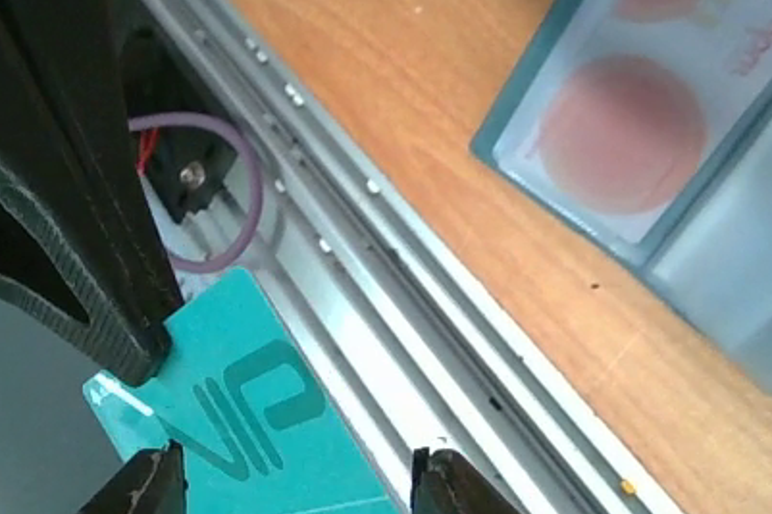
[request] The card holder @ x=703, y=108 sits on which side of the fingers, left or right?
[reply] right
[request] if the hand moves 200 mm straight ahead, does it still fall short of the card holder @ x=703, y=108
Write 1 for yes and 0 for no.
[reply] 0
